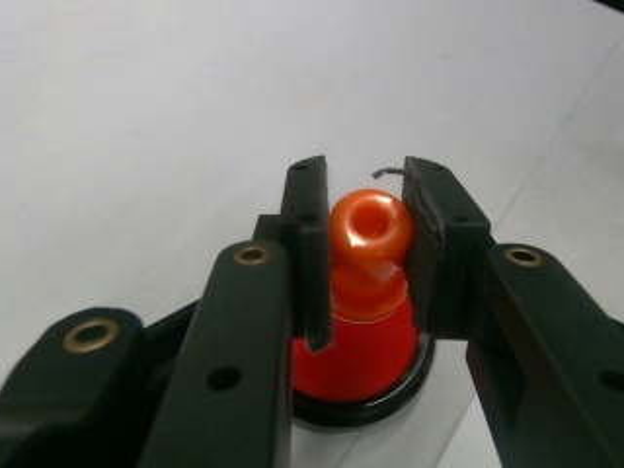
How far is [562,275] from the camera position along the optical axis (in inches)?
2.60

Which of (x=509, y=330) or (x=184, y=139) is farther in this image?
(x=184, y=139)

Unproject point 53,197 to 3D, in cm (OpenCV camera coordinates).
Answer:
(-10.1, -1.4, 17.1)

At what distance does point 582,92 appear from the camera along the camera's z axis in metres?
0.267

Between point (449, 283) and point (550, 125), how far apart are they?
21.1 cm

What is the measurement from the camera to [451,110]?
0.779ft

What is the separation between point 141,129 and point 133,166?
0.024 m

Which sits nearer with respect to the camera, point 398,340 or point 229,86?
point 398,340

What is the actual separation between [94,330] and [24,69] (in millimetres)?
209

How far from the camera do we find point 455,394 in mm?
142

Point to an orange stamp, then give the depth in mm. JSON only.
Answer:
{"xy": [369, 293], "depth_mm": 100}

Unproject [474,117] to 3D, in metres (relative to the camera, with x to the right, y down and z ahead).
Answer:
(0.093, -0.066, 0.236)

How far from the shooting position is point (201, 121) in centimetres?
20.7

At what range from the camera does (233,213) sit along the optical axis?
17.7 cm

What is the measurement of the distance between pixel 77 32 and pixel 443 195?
0.239m

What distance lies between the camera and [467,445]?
133mm

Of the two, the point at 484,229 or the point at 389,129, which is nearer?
the point at 484,229

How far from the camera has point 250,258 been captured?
7.6cm
